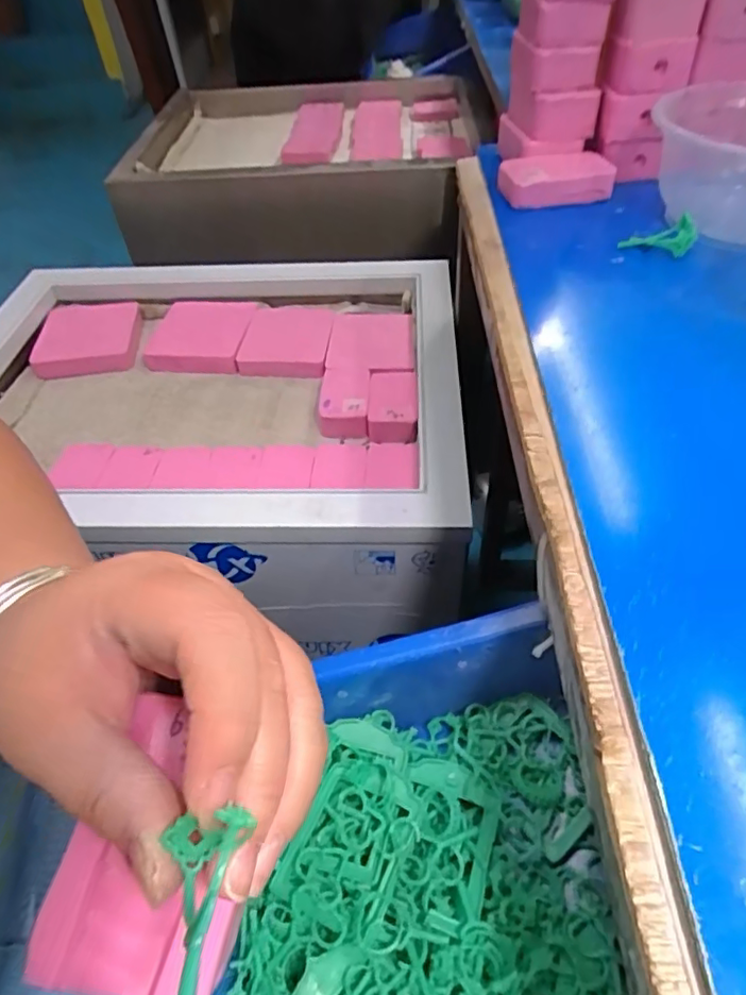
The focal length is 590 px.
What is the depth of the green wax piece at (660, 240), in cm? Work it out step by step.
Edge pixels: (619, 249), (691, 219)
Physical size ≈ 4.8 cm
Apparent size = √((691 − 619)² + (249 − 219)²) = 78 px
Depth = focal length × physical size / apparent size = 590 × 4.8 / 78 = 36.3 cm
